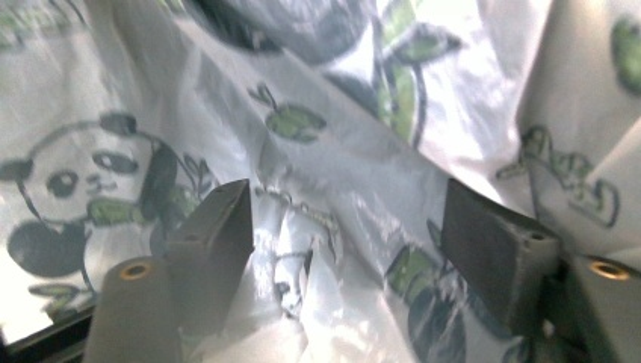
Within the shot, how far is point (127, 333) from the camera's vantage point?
2.05 inches
